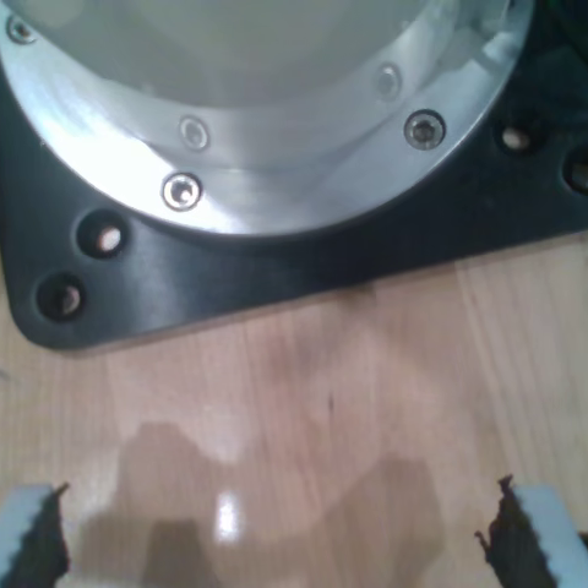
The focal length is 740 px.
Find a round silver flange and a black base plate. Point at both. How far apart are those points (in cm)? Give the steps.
Round silver flange: pixel (275, 147), depth ≈ 15.6 cm
Black base plate: pixel (310, 262), depth ≈ 16.7 cm
Difference across the image ≈ 2.5 cm
Depth difference = 16.7 − 15.6 = 1.1 cm
Total distance = √(difference across the image² + depth difference²) = √(2.5² + 1.1²) = 2.7 cm
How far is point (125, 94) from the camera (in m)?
0.156
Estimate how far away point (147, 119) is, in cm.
15.7
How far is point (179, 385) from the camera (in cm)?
17.2
